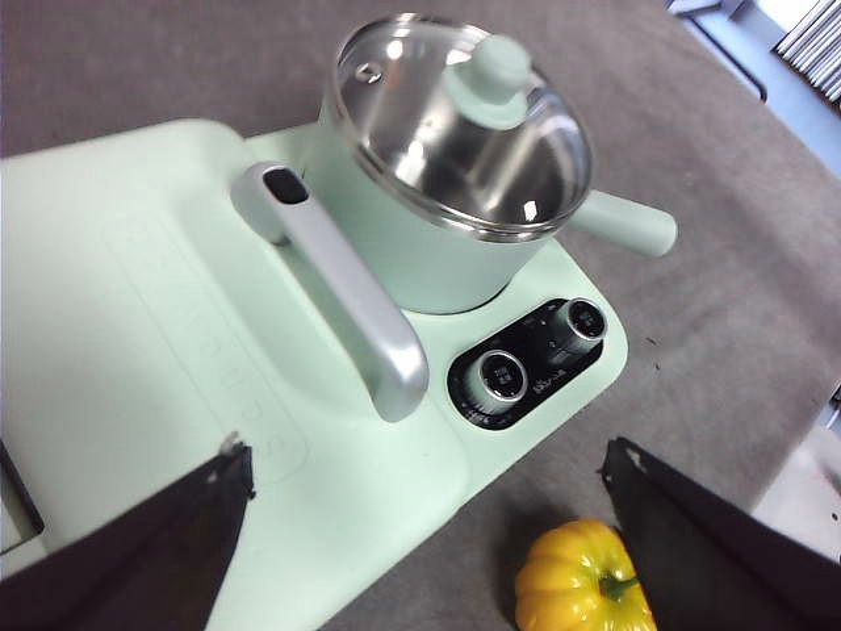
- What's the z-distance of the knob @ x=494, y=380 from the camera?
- Estimated at 13.2 in.
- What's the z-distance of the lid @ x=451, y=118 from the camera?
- Estimated at 12.2 in.
